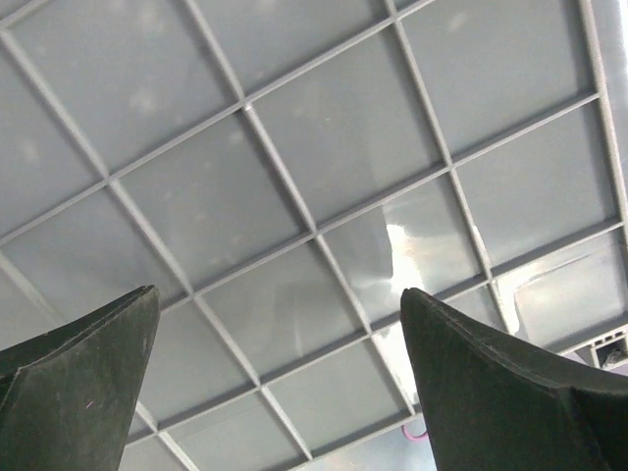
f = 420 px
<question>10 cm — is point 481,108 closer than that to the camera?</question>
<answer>no</answer>
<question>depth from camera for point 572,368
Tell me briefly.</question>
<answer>Around 8.1 cm.</answer>
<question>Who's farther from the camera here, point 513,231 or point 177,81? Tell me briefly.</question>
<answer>The farther one is point 513,231.</answer>
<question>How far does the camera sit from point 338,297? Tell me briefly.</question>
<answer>It's roughly 17.8 cm from the lens.</answer>
